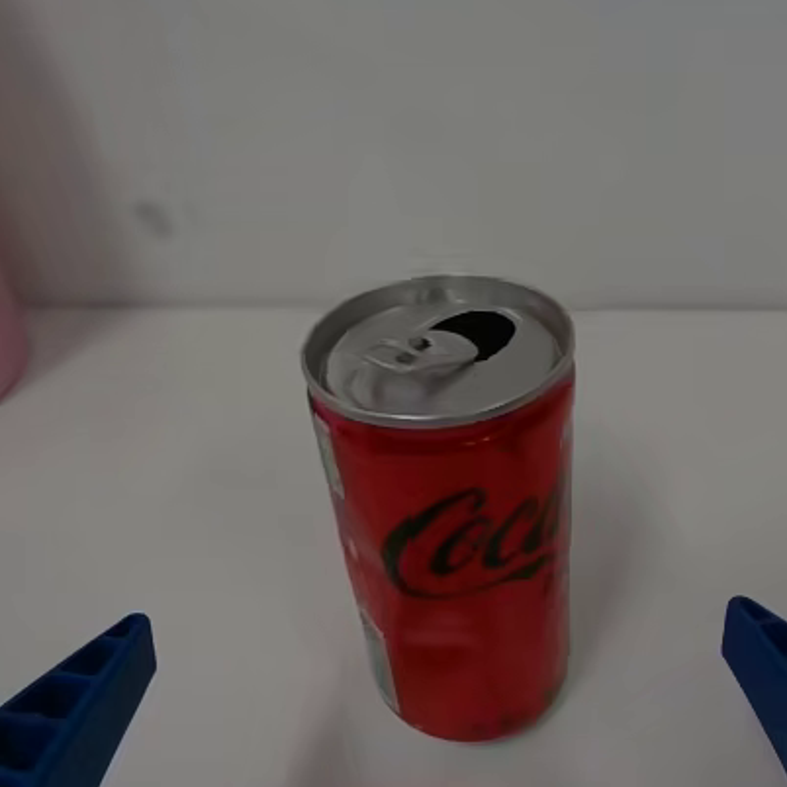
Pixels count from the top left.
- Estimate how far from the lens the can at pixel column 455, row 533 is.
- 14.5 cm
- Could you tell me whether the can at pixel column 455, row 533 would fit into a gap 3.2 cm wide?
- No
